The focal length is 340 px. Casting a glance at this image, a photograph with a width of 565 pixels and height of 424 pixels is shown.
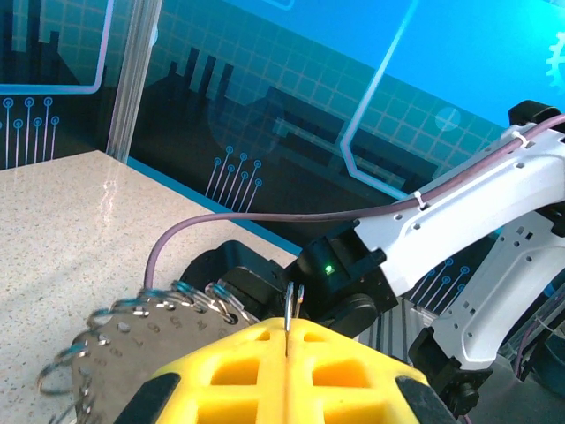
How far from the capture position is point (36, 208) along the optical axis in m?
0.565

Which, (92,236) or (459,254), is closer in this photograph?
(92,236)

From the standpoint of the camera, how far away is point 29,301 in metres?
0.419

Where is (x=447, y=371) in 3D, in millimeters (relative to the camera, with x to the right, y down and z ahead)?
(194, 189, 402)

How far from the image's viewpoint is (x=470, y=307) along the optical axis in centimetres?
39.2

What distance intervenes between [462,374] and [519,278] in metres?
0.134

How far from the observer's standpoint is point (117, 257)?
54.1 centimetres

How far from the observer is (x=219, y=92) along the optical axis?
75.2 centimetres

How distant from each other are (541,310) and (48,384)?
0.847 m

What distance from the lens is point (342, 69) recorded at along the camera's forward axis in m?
0.665

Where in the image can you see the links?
[189, 299]

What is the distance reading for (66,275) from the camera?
0.474 metres

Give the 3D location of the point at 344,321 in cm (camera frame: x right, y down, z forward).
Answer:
(4.8, 8.5, 26.7)

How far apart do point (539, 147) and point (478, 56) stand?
0.419 m

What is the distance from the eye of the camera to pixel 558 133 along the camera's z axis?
268mm

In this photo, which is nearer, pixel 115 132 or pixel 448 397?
pixel 448 397

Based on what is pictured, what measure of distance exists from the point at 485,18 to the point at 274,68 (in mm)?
383

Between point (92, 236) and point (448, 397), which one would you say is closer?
point (448, 397)

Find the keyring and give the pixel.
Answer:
(295, 305)
